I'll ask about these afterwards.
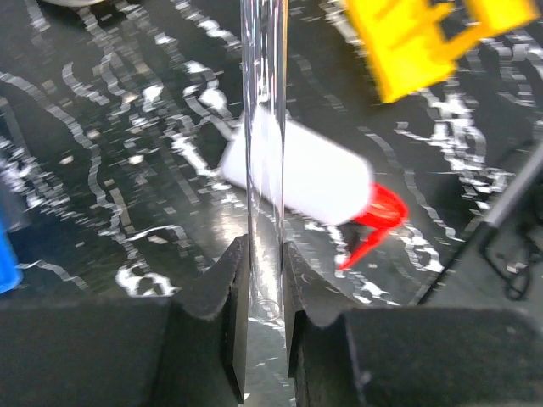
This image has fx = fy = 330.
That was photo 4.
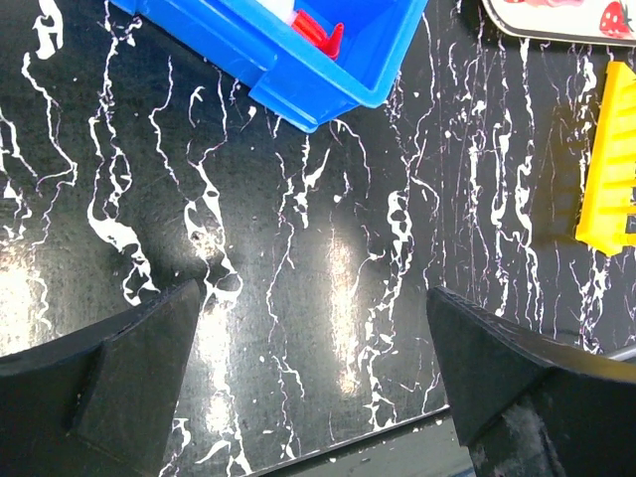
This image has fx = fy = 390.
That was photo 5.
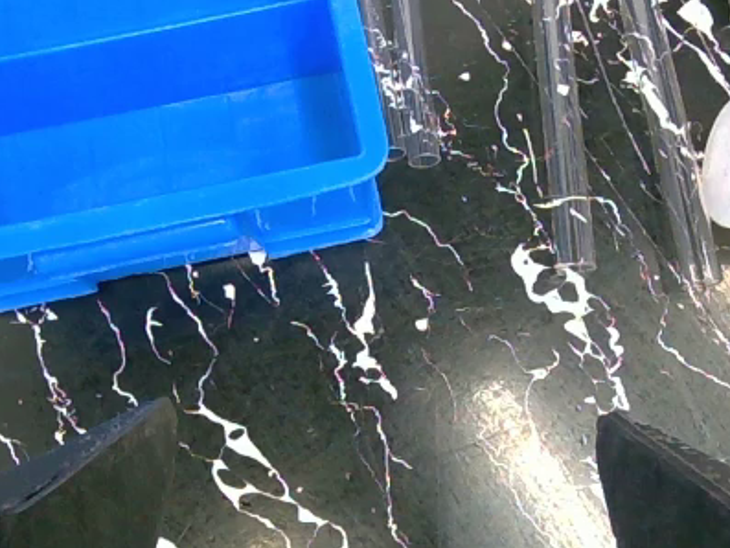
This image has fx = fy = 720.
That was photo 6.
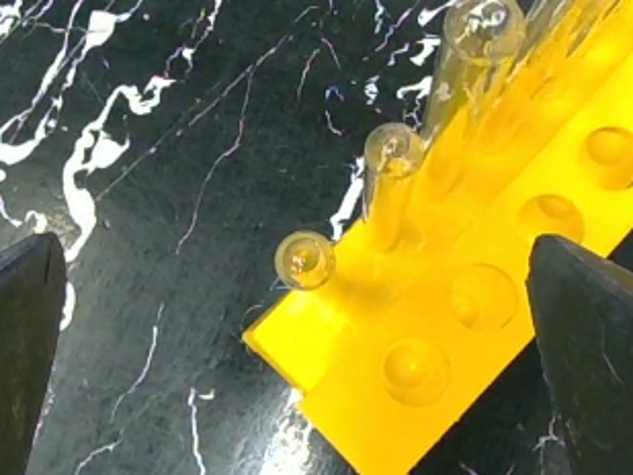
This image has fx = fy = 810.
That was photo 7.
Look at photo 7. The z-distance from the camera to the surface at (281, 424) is 13.8 inches.
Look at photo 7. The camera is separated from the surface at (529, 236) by 10.5 inches.
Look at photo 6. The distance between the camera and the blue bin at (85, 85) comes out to 13.0 inches.
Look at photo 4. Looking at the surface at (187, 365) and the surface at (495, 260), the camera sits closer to the surface at (187, 365).
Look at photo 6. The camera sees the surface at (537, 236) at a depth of 13.3 inches.
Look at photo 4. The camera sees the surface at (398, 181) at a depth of 12.2 inches.
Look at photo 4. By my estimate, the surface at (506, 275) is 12.5 inches from the camera.
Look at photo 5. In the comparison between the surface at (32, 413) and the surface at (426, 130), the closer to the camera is the surface at (32, 413).
